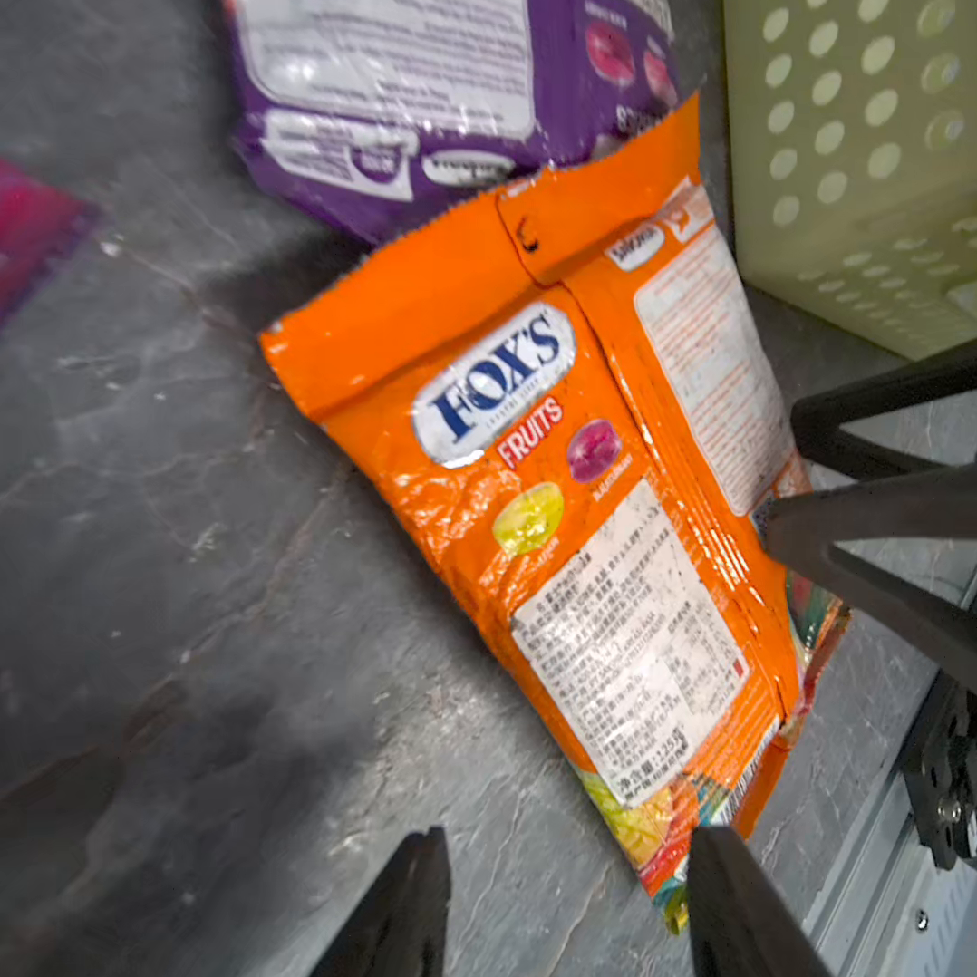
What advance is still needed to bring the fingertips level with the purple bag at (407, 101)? 3.0 in
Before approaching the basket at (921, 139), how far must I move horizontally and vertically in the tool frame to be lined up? right 3.9 in / up 4.0 in
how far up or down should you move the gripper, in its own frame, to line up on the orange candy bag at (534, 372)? up 2.2 in
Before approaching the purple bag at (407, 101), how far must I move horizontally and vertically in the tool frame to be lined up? left 1.1 in / up 4.1 in
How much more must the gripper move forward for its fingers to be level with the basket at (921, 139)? 5.2 in
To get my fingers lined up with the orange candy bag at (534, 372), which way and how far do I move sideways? left 0.2 in
